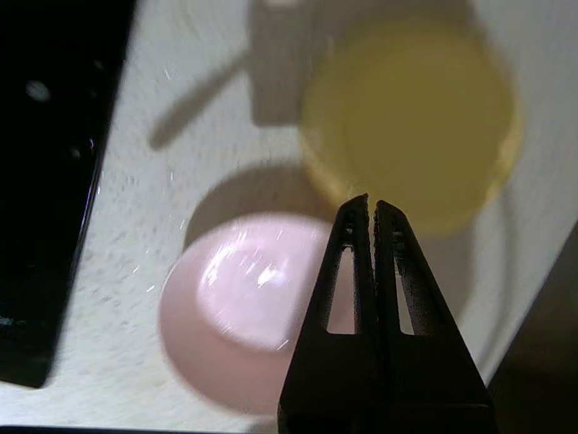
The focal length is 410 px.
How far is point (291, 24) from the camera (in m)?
0.213
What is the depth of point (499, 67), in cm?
23.2
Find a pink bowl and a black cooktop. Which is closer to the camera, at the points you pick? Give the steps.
Pink bowl: pixel (243, 275), depth ~ 24.9 cm
Black cooktop: pixel (24, 55), depth ~ 20.0 cm
Compare the depths: 20.0 < 24.9
Closer to the camera: black cooktop
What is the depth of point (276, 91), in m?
0.222
